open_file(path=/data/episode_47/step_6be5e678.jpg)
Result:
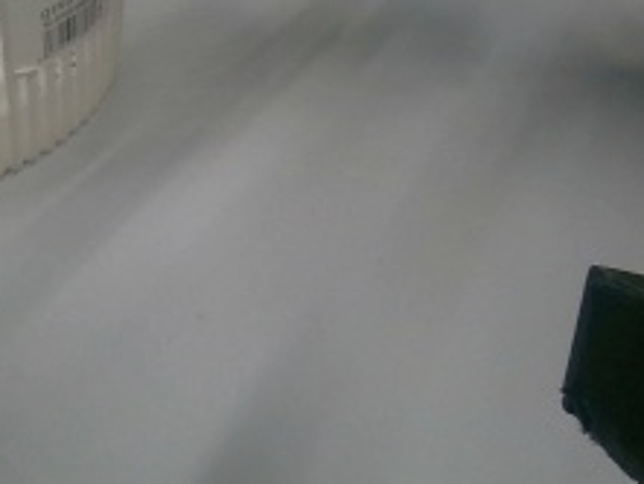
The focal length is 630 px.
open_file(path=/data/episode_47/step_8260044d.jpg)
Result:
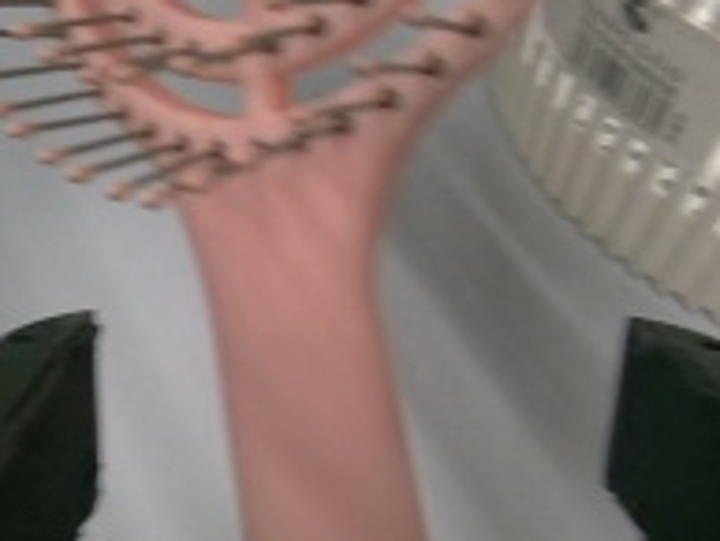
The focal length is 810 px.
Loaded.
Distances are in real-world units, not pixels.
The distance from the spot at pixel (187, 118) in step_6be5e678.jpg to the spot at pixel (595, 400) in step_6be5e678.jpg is twenty-one centimetres.
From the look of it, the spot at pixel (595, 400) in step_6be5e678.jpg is nine centimetres from the camera.
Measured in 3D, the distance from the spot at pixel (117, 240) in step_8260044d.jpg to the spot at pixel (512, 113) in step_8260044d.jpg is eleven centimetres.
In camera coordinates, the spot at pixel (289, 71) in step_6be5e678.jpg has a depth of thirty-one centimetres.
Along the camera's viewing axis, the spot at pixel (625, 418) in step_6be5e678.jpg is nine centimetres out.
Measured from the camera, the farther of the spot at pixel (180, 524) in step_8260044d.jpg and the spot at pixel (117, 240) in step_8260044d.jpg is the spot at pixel (117, 240) in step_8260044d.jpg.
